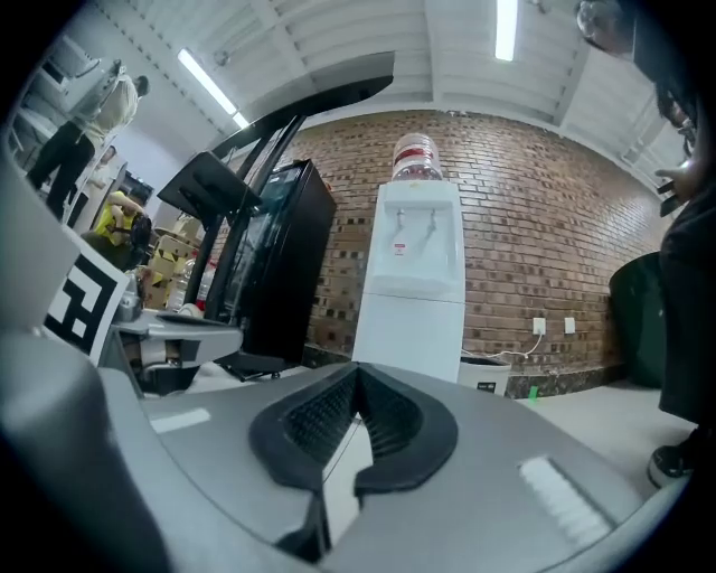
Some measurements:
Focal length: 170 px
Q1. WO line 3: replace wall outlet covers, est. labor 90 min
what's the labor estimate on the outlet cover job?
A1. 90 min

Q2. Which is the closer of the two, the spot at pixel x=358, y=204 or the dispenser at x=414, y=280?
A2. the dispenser at x=414, y=280

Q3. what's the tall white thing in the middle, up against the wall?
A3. It's a water dispenser with a large bottle on top.

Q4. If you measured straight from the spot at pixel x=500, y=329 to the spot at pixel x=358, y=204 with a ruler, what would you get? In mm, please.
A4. 1092 mm

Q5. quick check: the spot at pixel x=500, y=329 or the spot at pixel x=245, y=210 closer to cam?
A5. the spot at pixel x=245, y=210

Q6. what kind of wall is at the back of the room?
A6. It's a brick wall in mixed brown tones.

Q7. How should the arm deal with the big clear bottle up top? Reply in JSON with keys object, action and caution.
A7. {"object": "large clear water bottle", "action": "leave it in place", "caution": "likely too heavy and wide for the gripper, and could spill if tipped"}

